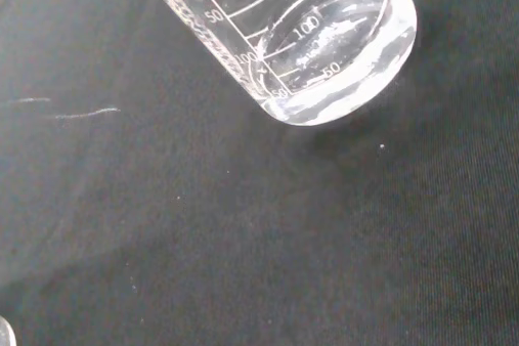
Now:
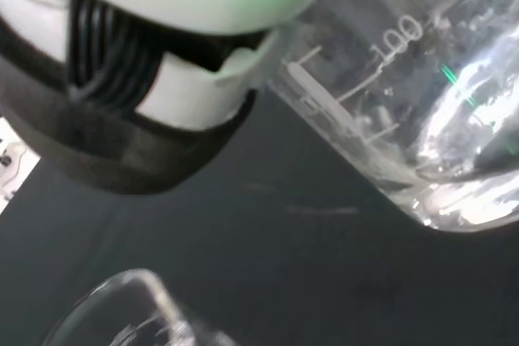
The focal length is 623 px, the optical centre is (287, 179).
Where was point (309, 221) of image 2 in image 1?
[71, 128]
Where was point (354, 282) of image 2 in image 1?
[100, 186]
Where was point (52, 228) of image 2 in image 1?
out of view
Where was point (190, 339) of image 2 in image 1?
out of view
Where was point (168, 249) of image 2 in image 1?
out of view
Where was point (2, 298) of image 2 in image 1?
out of view
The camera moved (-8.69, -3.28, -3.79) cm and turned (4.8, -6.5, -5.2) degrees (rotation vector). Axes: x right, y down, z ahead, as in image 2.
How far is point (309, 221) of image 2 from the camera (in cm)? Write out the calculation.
Same point in image 1: (71, 128)
Lens distortion: small
With the camera's turn undone = (71, 128) rotated by (-4.8, 6.5, 5.2) degrees = (151, 166)
Disparity in x = 151 - 309 = -158 px
Pixels from centre = 151 - 287 = -136 px
Depth = (focal length * move right - pixels from centre * move ahead) / disparity = (623 * (-8.69) - (-136) * (-3.79)) / (-158) = (-5413.87 - 515.44) / (-158) = -5929.31 / (-158) = 37.5 cm
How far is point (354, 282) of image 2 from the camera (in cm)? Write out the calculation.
Same point in image 1: (100, 186)
Lens distortion: small
With the camera's turn undone = (100, 186) rotated by (-4.8, 6.5, 5.2) degrees = (172, 224)
Disparity in x = 172 - 354 = -182 px
Pixels from centre = 172 - 287 = -115 px
Depth = (focal length * move right - pixels from centre * move ahead) / disparity = (623 * (-8.69) - (-115) * (-3.79)) / (-182) = (-5413.87 - 435.85) / (-182) = -5849.72 / (-182) = 32.1 cm
